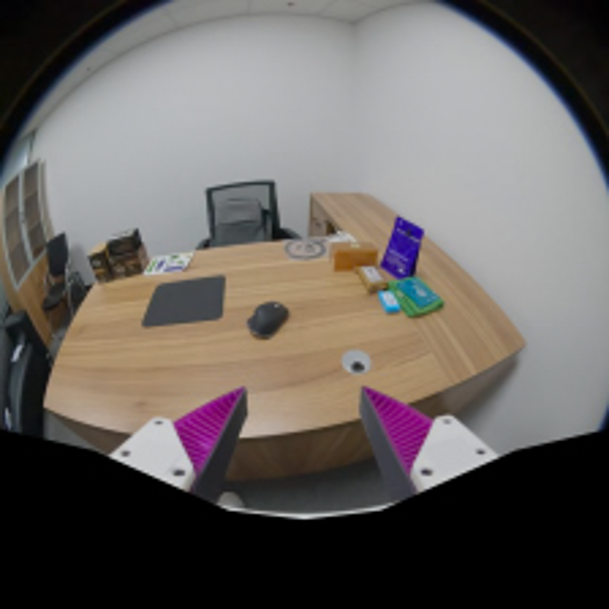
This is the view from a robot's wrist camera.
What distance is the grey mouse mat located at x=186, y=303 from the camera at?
64.9 cm.

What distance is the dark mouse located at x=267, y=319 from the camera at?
56.0 cm.

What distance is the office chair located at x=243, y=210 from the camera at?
121.0 cm.

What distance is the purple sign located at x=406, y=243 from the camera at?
71.3 cm.

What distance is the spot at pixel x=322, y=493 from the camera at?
87.4 cm.

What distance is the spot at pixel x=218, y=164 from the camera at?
159.9 cm.

